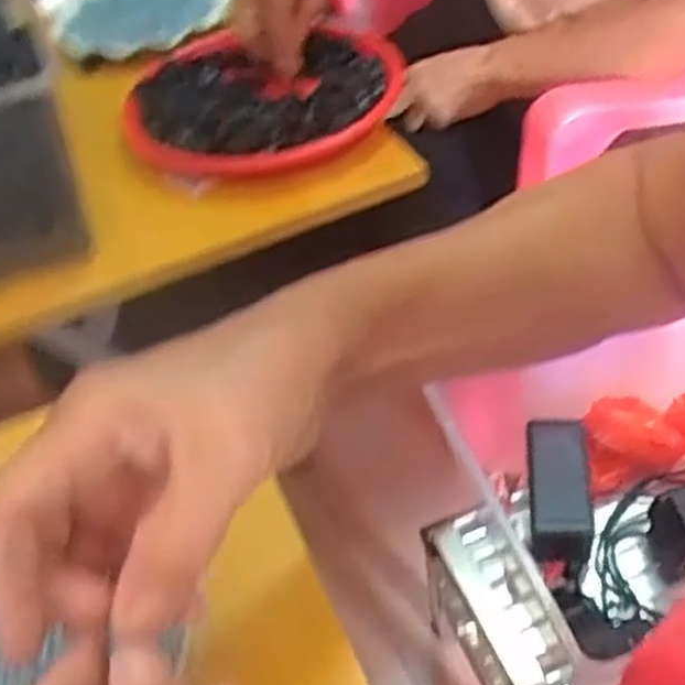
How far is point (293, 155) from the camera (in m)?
0.71
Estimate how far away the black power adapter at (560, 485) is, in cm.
74.5
